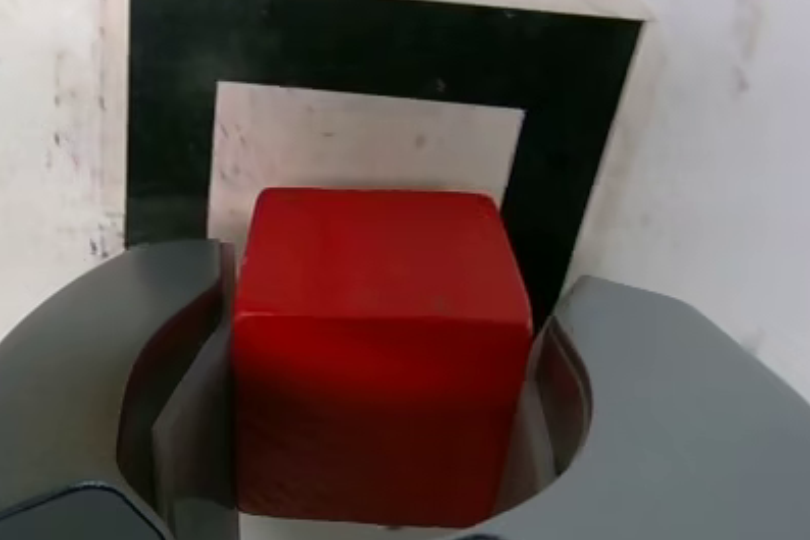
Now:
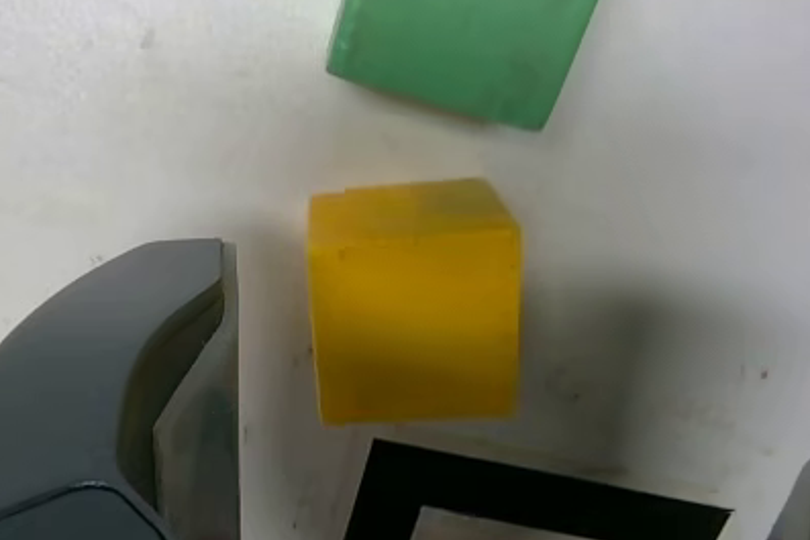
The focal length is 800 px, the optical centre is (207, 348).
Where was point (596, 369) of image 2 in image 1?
out of view
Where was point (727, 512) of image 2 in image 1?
[637, 25]
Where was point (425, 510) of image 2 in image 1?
[224, 88]
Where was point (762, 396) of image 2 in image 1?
out of view
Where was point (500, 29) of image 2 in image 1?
out of view
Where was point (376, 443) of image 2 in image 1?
out of view
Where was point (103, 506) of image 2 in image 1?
on the gripper
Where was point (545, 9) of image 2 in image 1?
out of view
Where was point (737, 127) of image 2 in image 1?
out of view
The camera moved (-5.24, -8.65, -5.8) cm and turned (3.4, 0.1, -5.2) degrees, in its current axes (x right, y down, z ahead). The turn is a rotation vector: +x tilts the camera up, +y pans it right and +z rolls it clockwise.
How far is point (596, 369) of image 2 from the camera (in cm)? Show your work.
Match in image 1: out of view, so can't triangulate
Depth: about 19.4 cm
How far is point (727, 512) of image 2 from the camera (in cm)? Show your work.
Match in image 1: (637, 25)
Lens distortion: small
Without the rotation = (637, 25) rotated by (-3.4, -0.1, 5.2) degrees = (651, 118)
Parallax in y = 118 - 512 = -394 px
Pixels from centre = 118 - 348 = -230 px
Depth = (focal length * move down - pixels from centre * move ahead) / parallax = (800 * (-8.65) - (-230) * (-5.8)) / (-394) = (-6920 - 1334) / (-394) = -8254 / (-394) = 20.9 cm
